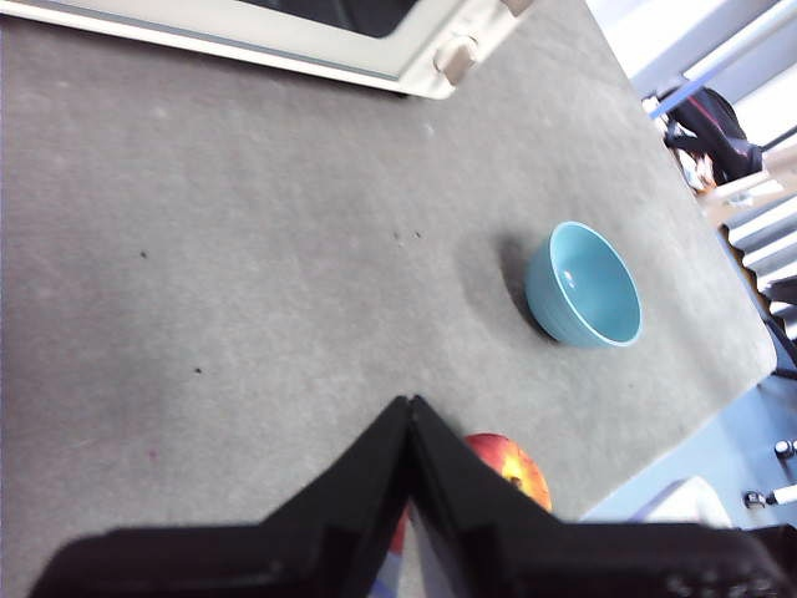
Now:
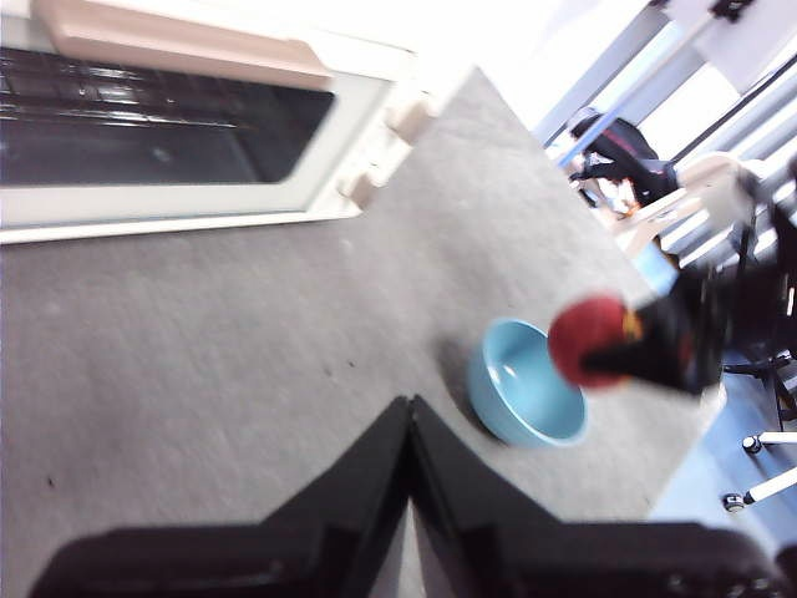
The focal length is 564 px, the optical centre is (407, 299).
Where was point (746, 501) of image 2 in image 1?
[768, 501]
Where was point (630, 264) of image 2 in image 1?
[703, 220]
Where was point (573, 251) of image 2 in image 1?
[648, 192]
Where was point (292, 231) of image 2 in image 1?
[379, 102]
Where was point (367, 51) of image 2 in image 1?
out of view
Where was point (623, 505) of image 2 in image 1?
[656, 429]
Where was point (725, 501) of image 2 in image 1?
[746, 498]
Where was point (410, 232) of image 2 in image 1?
[490, 133]
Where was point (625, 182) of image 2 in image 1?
[706, 158]
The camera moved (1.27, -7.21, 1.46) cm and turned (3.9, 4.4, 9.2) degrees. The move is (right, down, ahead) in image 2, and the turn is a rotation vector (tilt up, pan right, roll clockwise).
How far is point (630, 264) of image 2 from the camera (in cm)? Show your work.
In image 1: (703, 220)
Lens distortion: small
With the camera's turn undone = (703, 220) rotated by (-3.9, -4.4, -9.2) degrees = (635, 220)
Shift in y = 220 - 264 = -44 px
Pixels from centre = 220 - 299 = -79 px
Depth = (focal length × move down - pixels from centre × move ahead) / shift = (564 × (-7.21) - (-79) × 1.46) / (-44) = (-4066.44 - (-115.34)) / (-44) = -3951.1 / (-44) = 89.8 cm
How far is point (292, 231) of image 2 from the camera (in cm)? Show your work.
In image 1: (379, 102)
Lens distortion: small
With the camera's turn undone = (379, 102) rotated by (-3.9, -4.4, -9.2) degrees = (309, 153)
Shift in y = 153 - 231 = -78 px
Pixels from centre = 153 - 299 = -146 px
Depth = (focal length × move down - pixels from centre × move ahead) / shift = (564 × (-7.21) - (-146) × 1.46) / (-78) = (-4066.44 - (-213.16)) / (-78) = -3853.28 / (-78) = 49.4 cm
